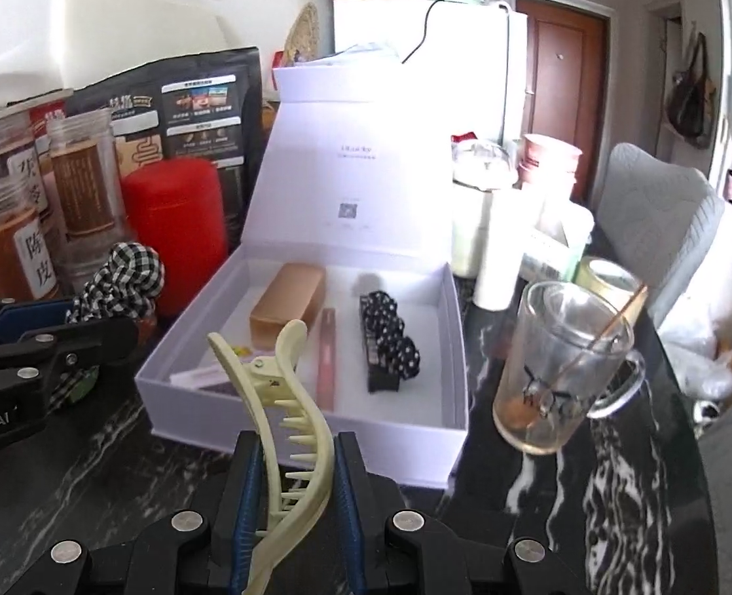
From the spot at (368,578), how far is the spot at (245,10) in cm? -> about 92.6 cm
Tell me the distance between the spot at (372,273) and the spot at (375,162). (in cm) -> about 13.2 cm
Between the spot at (535,241) and the spot at (194,455), what's the distance in cm? -> about 44.8 cm
Depth estimate for the spot at (556,299), please. (in cm) -> about 27.9 cm
